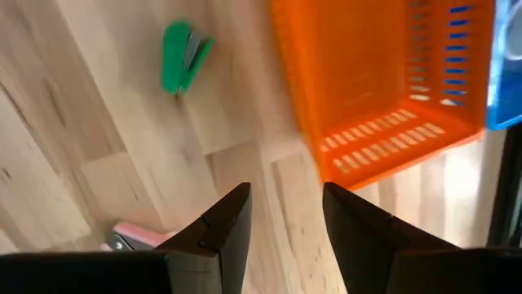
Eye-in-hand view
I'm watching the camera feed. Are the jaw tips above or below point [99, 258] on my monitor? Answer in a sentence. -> In the frame, the jaw tips are above point [99, 258].
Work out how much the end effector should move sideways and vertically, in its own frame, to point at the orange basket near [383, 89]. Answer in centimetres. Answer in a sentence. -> It's 7.7 cm right and 2.7 cm up in the gripper's frame.
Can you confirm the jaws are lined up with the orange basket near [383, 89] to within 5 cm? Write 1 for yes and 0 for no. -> 0
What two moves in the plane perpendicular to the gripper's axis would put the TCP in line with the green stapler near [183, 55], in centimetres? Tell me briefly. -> Move the gripper 5.5 cm left and 5.2 cm up.
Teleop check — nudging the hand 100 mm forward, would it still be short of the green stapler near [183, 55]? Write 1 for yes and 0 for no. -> 0
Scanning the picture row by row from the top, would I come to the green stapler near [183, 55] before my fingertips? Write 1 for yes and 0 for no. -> 1.
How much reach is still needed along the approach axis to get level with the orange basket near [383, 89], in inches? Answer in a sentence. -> For the fingertips to be even with the orange basket near [383, 89], the arm must advance 4.1 in.
